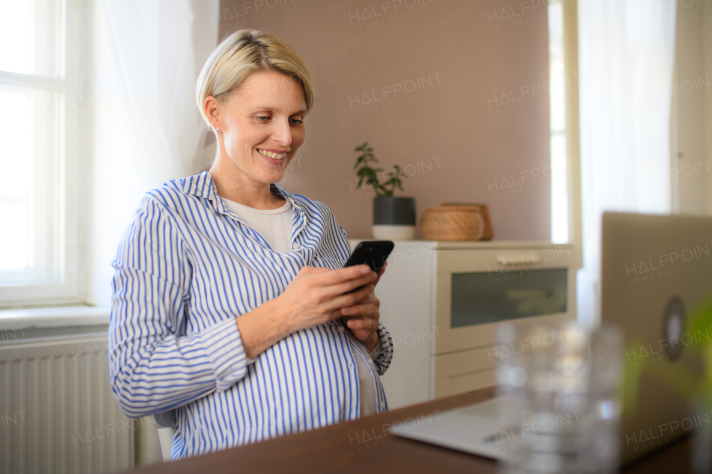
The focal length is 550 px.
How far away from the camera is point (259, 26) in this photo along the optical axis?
2.20m

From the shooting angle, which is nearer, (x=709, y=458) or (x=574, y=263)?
(x=709, y=458)

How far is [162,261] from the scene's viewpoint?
1.06m

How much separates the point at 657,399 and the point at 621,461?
0.28ft

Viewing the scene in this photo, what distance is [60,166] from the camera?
1.91m

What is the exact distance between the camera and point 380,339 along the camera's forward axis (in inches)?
53.4

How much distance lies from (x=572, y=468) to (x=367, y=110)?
228 cm

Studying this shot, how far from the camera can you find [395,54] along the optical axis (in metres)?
2.72

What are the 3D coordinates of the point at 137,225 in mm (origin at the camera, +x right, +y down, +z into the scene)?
(-424, -22, 1068)

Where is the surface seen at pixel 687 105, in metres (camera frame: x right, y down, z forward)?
(2.44, -0.97, 4.12)

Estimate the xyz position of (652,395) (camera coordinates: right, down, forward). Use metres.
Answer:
(0.34, 0.18, 0.64)

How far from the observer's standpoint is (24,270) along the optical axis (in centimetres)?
186

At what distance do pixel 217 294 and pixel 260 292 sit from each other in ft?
0.29

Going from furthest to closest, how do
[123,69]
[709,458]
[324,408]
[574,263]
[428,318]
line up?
[574,263] → [428,318] → [123,69] → [324,408] → [709,458]

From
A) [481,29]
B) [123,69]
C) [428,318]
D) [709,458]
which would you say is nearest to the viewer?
[709,458]

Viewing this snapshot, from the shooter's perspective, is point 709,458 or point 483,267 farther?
point 483,267

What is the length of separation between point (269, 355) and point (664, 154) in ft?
12.4

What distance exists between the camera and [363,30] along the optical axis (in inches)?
102

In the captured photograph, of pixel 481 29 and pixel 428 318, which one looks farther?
pixel 481 29

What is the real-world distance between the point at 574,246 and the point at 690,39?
260 centimetres

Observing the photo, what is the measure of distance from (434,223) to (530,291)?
0.55 metres

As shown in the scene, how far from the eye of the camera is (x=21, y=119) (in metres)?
1.87

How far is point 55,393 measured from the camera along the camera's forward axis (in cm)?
163
